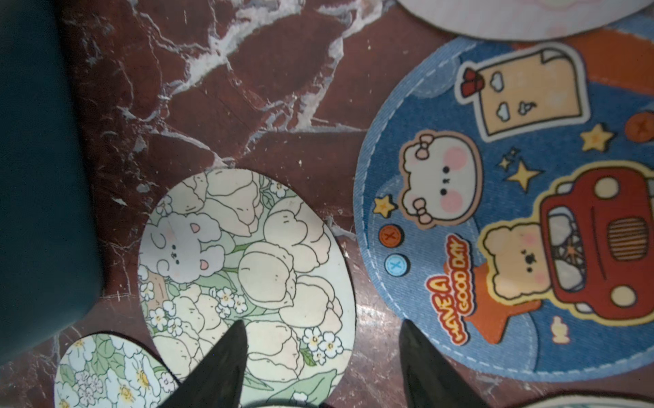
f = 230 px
Prompt: Operator check: the tulip bunny coaster at 247,268 left or right of TCP?
Response: left

Prompt: Along the direction of approach, how far does the tulip bunny coaster at 247,268 lie ahead of the tips, in cm?
Response: 6.5 centimetres

Prompt: If we only count the gripper's forward direction, how far is the blue denim coaster at 513,211 from the fingertips, in cm?
Response: 4.6 centimetres

Prompt: sideways + vertical offset from gripper axis to the blue denim coaster at 513,211
Report lengths in cm.
Response: 10.3 centimetres right, 2.8 centimetres up

